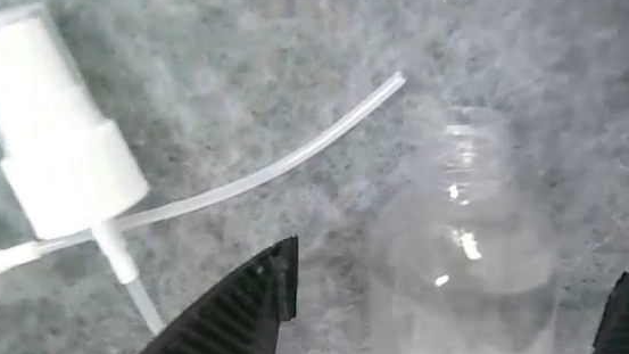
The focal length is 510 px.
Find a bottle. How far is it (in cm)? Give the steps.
Location: (462, 261)
Opposite edges: (370, 282), (553, 276)
Size in pixels = sqrt((553 - 370)^2 + (282 - 276)^2) = 183 px
True size ≈ 5.3 cm
Depth = focal length * true size / size in pixels = 510 * 5.3 / 183 = 14.8 cm
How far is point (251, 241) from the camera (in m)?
0.136
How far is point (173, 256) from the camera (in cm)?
13.5
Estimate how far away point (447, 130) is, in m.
0.131
